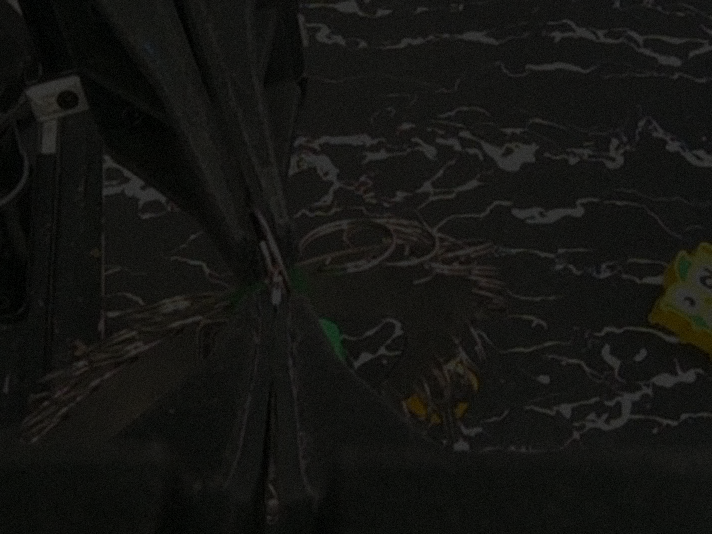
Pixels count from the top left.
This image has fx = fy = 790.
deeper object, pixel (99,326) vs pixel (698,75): Pixel (698,75)
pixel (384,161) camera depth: 56 centimeters
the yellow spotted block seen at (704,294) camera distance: 52 centimeters
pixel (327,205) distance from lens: 53 centimeters
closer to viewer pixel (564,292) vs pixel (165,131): Pixel (165,131)
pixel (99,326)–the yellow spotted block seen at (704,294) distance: 38 centimeters
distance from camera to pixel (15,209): 47 centimeters
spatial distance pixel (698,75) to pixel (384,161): 29 centimeters
